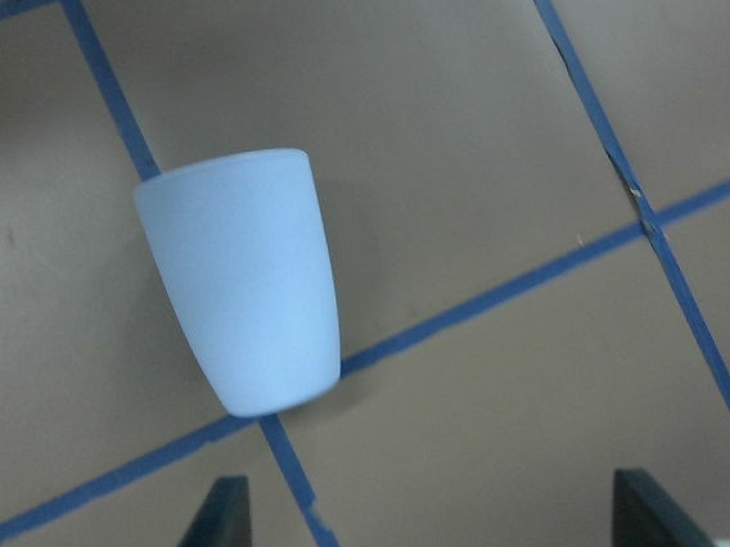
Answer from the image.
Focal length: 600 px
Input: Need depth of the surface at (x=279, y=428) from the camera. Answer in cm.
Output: 30.6 cm.
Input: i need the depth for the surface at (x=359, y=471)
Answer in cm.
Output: 30.9 cm.
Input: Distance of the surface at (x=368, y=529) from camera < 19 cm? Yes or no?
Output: No.
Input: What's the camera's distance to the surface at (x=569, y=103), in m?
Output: 0.341 m.
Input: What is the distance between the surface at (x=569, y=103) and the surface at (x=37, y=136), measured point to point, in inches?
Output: 11.3 in.
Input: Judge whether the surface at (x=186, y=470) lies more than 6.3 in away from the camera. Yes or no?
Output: Yes.
